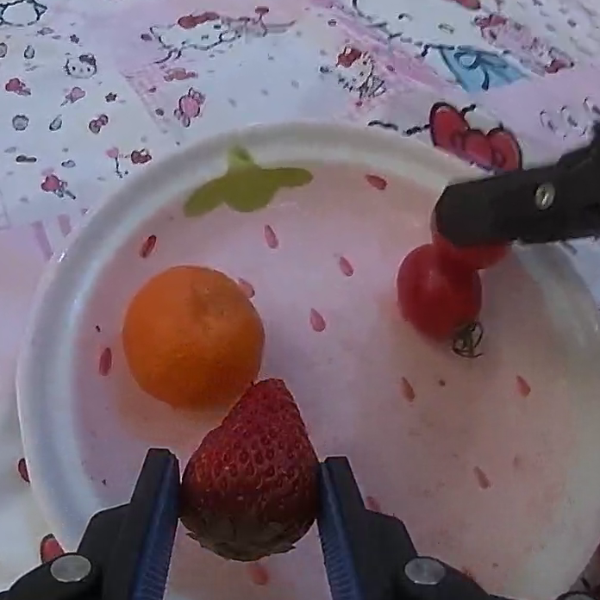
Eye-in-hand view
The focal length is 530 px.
<question>A vertical line sweeps across the photo from right to left. Which does it reach last, the cherry tomato near [440, 305] or the strawberry near [248, 496]?
A) the strawberry
B) the cherry tomato</question>
<answer>A)</answer>
<question>If we keep only the pixel columns to the right of the strawberry near [248, 496]'s center, is the cherry tomato near [440, 305]'s center kept?
A) yes
B) no</question>
<answer>A)</answer>
<question>Suppose someone stood far beyond both objects, looking straight back toward the camera. Which would be nearer to them, the strawberry near [248, 496] or the cherry tomato near [440, 305]?
A) the strawberry
B) the cherry tomato</question>
<answer>B)</answer>
